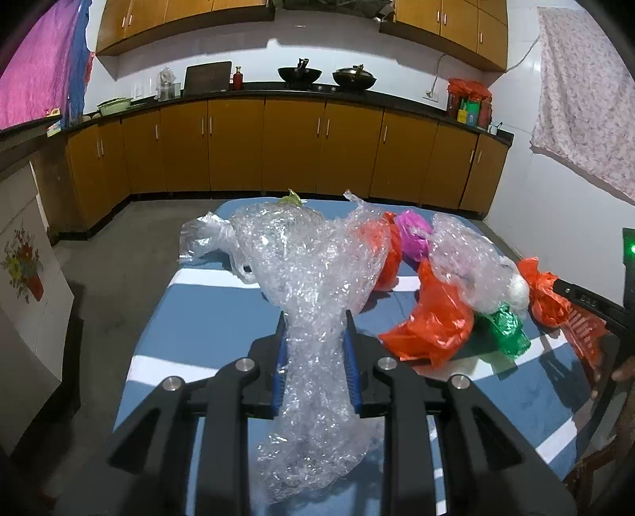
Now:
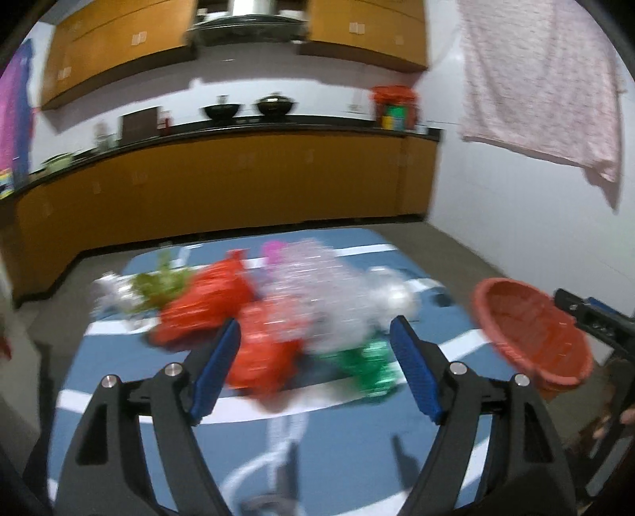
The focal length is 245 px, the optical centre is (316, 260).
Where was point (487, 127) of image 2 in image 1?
[556, 143]
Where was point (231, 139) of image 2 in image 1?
[309, 103]
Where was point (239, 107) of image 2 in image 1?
[318, 73]
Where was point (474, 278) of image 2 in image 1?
hidden
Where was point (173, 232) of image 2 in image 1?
[235, 186]
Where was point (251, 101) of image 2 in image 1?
[328, 70]
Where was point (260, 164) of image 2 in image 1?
[335, 133]
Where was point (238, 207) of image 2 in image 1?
[306, 172]
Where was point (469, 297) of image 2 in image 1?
hidden
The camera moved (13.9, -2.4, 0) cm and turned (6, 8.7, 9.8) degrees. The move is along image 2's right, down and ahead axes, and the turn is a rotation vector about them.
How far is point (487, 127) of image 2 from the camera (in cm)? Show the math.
Same point in image 1: (556, 143)
Lens distortion: too large to triangulate
Depth by eye ≈ 116.9 cm
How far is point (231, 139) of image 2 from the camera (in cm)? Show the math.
Same point in image 1: (309, 103)
Lens distortion: too large to triangulate
Depth by eye ≈ 132.6 cm
